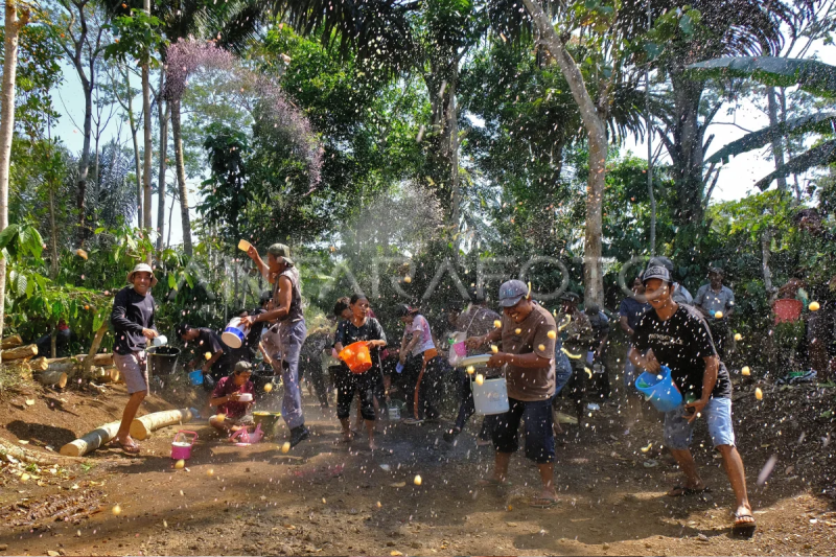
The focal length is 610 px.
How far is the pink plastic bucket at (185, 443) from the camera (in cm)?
560.2
